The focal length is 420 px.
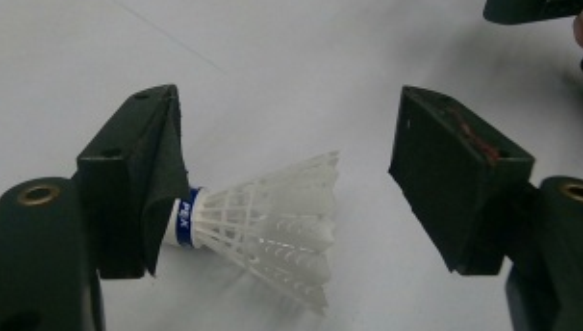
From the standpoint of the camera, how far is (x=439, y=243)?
3.76 inches

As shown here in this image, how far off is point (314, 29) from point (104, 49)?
0.129 m

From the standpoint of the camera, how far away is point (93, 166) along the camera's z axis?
66 millimetres

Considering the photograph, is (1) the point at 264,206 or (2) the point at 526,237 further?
(1) the point at 264,206

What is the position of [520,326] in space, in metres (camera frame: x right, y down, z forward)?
(0.040, 0.028, 0.076)

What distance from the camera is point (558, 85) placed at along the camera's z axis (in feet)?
0.960

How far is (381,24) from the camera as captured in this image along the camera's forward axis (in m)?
0.284

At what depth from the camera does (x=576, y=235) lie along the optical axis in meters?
0.067

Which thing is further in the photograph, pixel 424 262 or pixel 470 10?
pixel 470 10

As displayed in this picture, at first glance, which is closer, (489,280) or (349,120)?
(489,280)

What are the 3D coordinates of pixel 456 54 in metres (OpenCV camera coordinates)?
(0.112, -0.075, 0.285)

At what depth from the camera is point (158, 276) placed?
0.572 feet

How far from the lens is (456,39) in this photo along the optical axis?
0.961ft

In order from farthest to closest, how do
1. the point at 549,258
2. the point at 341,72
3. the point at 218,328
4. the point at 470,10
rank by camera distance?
1. the point at 470,10
2. the point at 341,72
3. the point at 218,328
4. the point at 549,258

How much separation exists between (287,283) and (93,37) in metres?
0.175

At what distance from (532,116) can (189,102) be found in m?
0.214

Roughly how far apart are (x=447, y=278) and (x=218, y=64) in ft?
0.540

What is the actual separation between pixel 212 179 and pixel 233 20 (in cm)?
11.3

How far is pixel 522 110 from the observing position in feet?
0.895

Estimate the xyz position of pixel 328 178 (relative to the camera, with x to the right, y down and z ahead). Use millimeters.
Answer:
(13, 4, 154)

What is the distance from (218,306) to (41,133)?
0.384 feet

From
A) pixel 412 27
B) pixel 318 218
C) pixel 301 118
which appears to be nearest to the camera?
pixel 318 218

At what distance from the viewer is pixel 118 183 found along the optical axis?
69 millimetres
